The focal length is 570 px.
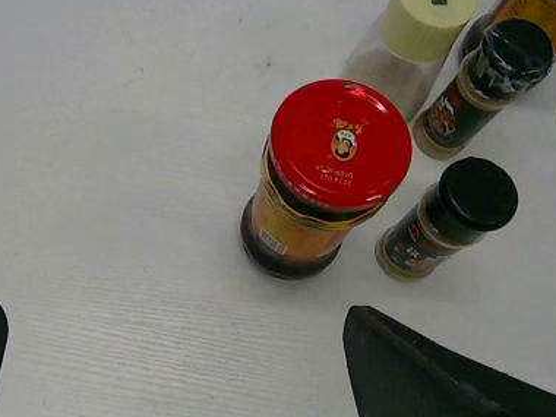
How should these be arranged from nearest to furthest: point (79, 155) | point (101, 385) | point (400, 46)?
point (101, 385)
point (400, 46)
point (79, 155)

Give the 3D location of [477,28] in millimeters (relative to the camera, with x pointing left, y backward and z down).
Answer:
(-141, -443, -128)

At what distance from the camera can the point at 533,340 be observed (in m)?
0.389

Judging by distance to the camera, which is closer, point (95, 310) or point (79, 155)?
point (95, 310)

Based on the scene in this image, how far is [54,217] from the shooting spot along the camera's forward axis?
0.363 meters

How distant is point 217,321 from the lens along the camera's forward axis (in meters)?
0.356

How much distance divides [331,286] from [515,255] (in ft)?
0.429

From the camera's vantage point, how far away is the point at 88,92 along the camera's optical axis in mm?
403

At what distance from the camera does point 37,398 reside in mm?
318

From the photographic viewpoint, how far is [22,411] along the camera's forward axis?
31.3 cm

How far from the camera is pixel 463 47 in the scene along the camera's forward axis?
462 mm

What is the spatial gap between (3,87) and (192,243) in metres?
0.179

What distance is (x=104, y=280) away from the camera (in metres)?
0.353

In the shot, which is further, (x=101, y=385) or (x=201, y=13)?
(x=201, y=13)

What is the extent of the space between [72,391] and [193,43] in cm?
26.5

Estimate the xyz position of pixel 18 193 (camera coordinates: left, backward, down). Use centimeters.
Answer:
(17.3, -36.4, -1.1)

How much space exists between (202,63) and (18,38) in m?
0.138

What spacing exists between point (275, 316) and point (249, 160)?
111 millimetres

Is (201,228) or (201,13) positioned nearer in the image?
(201,228)

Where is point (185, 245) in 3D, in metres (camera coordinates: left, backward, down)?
(0.061, -0.372, 0.024)

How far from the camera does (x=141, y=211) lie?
37.6cm

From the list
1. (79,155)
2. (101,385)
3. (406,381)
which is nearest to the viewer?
(406,381)

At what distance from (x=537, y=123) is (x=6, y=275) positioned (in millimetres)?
394
